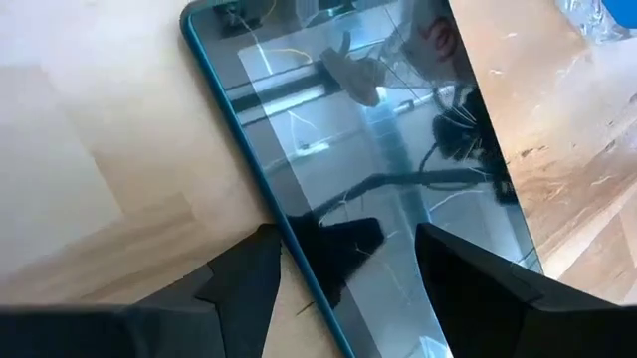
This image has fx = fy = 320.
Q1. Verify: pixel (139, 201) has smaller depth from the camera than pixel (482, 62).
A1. Yep

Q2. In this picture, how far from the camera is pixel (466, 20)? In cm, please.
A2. 15.0 centimeters

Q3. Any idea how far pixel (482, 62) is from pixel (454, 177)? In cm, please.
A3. 6.1 centimeters

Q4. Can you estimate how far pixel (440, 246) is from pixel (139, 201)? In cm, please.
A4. 8.8 centimeters

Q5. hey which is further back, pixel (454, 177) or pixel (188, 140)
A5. Pixel (454, 177)

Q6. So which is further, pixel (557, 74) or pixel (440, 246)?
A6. Pixel (557, 74)

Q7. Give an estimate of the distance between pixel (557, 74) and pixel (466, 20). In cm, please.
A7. 8.2 centimeters

